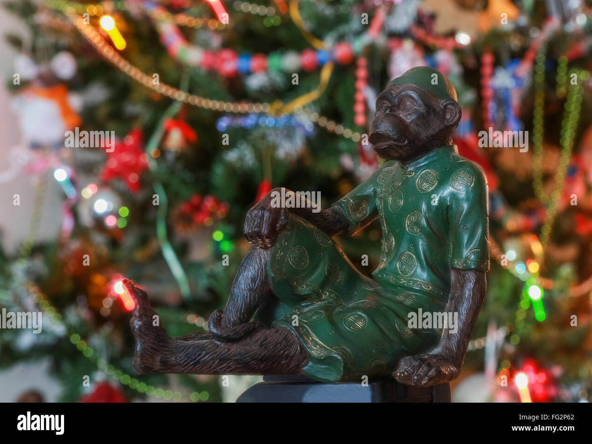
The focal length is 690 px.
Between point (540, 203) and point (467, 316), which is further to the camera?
point (540, 203)

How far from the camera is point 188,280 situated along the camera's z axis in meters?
2.38

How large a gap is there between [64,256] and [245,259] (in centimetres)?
137

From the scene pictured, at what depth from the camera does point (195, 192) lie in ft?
7.39

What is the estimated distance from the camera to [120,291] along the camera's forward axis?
146cm

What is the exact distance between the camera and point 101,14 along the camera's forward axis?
2.31 metres

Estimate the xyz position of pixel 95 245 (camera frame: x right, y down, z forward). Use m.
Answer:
(-0.68, 0.08, 2.33)

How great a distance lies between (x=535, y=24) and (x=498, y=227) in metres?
0.70

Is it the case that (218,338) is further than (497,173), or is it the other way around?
(497,173)

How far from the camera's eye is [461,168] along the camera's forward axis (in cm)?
112

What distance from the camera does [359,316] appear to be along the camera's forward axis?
1057 mm

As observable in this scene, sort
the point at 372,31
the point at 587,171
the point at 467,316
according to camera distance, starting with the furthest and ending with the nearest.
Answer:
the point at 587,171 > the point at 372,31 > the point at 467,316

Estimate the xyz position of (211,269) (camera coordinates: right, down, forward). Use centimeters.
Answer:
(-27, 15, 219)

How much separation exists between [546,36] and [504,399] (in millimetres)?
1211

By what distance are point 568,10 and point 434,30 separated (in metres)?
0.53

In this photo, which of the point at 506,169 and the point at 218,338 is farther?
the point at 506,169

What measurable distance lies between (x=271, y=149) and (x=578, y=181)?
1.17 meters

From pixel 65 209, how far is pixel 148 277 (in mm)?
378

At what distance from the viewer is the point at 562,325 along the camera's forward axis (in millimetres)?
2295

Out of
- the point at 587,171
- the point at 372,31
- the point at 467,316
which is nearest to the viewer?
the point at 467,316

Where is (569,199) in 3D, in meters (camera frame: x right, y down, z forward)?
(0.99, -0.08, 2.49)

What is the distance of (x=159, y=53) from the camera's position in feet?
7.78

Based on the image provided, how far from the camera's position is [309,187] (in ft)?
7.50
